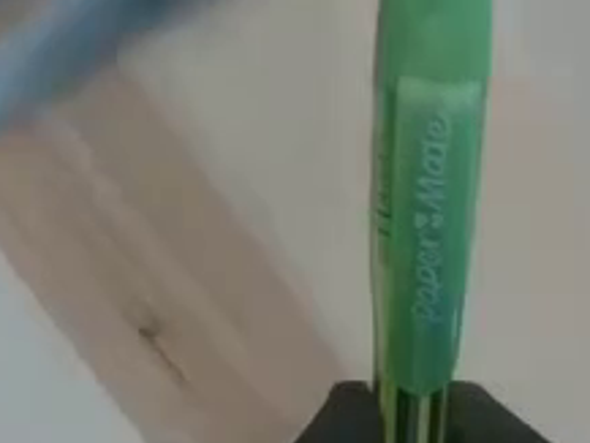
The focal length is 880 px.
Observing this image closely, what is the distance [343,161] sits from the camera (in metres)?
0.150

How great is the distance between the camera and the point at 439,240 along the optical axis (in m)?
0.095

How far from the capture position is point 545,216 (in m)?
0.151

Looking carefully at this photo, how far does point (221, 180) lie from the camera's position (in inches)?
5.97

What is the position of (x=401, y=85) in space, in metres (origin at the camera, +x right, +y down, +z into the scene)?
(0.011, -0.014, 0.091)

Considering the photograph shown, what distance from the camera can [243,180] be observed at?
5.97 inches

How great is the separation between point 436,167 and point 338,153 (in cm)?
5.8

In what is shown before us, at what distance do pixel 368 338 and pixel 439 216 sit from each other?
0.219 feet

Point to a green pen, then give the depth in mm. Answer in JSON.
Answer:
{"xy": [428, 126], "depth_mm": 91}

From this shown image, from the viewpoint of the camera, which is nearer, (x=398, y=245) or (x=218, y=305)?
(x=398, y=245)

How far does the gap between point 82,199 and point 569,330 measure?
0.089 m

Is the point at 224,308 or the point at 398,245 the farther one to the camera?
the point at 224,308

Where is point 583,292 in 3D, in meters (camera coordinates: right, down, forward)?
(0.051, 0.013, 0.154)

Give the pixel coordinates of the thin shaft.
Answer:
(401, 425)

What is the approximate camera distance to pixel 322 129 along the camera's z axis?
0.489 feet

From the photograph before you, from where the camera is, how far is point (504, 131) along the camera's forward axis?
148 mm

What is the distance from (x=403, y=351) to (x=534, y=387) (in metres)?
0.069

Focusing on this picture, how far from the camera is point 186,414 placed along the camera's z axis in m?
0.162
